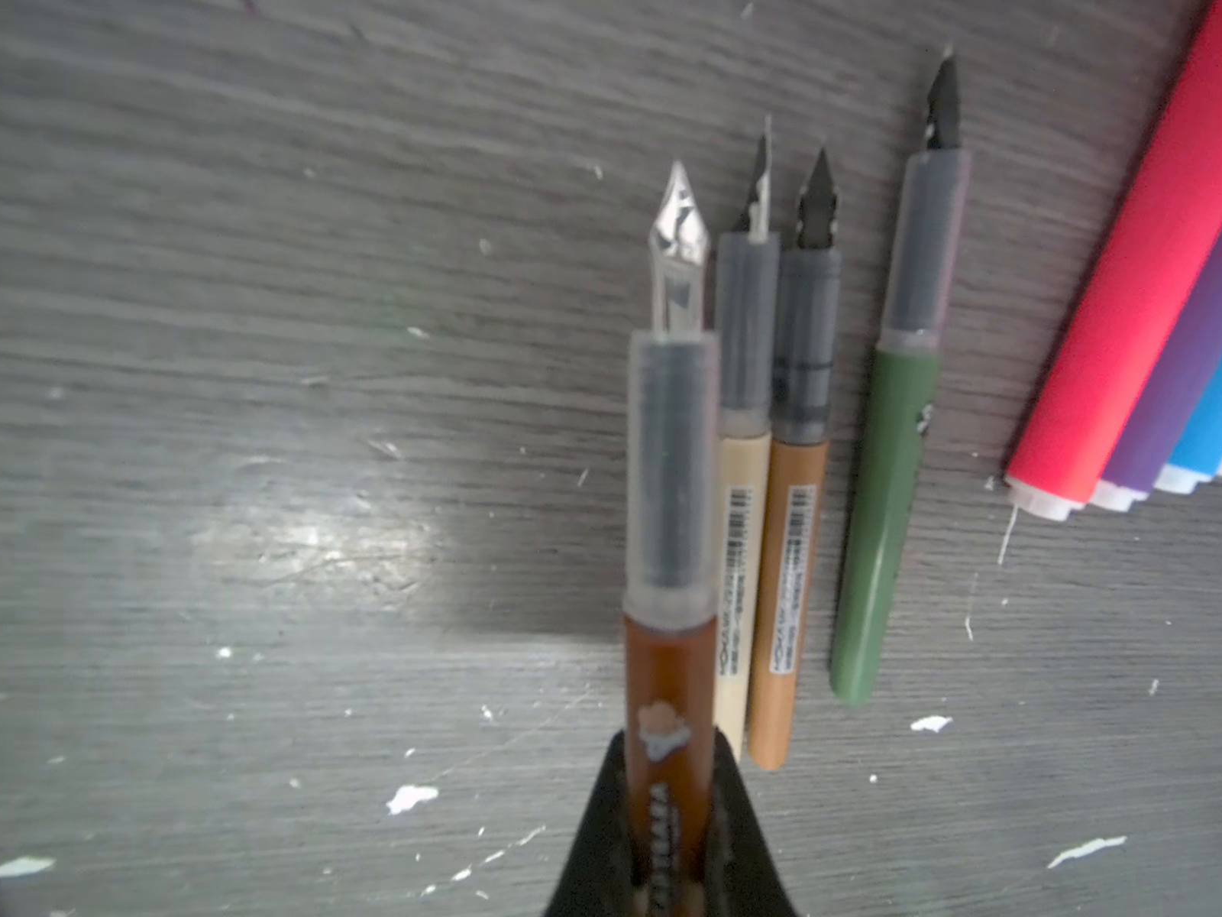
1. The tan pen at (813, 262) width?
Around 11mm, I'd say.
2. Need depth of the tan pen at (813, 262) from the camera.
It's about 84mm away.
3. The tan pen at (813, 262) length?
Approximately 122mm.
